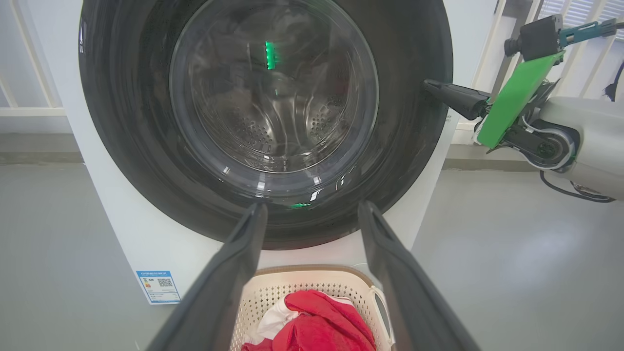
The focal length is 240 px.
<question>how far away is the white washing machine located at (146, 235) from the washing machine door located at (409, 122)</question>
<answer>about 50.2 centimetres</answer>
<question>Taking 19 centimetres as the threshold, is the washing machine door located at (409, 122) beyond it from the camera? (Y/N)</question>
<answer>Y</answer>
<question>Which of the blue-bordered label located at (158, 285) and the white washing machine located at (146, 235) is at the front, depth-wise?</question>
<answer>the white washing machine</answer>
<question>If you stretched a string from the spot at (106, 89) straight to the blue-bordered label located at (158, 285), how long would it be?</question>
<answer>about 41.5 centimetres</answer>
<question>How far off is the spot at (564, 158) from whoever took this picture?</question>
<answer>about 20.6 centimetres</answer>
